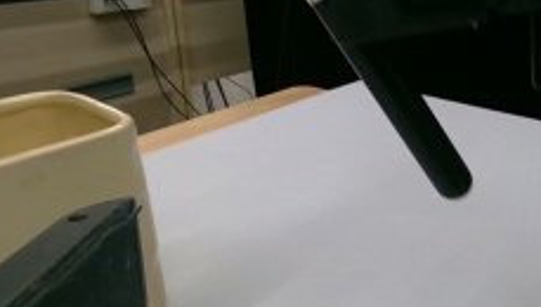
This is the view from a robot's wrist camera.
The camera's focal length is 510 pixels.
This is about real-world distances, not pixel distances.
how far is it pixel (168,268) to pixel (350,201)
Straight line: 13.8 centimeters.
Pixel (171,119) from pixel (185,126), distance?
Straight line: 118.3 centimeters.
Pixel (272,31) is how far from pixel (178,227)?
Straight line: 125.5 centimeters.
